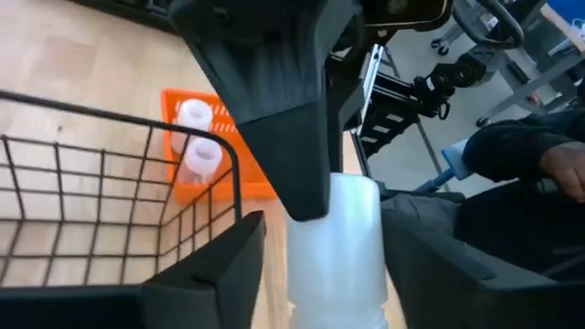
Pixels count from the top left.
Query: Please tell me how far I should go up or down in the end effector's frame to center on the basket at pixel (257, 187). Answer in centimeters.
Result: down by 6.9
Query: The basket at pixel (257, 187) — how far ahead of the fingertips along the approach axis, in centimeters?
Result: 18.4
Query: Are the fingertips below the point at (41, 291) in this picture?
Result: no
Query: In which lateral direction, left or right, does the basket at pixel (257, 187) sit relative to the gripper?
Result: left
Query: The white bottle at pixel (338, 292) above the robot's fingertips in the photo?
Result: no
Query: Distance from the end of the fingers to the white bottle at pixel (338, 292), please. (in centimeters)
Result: 2.7
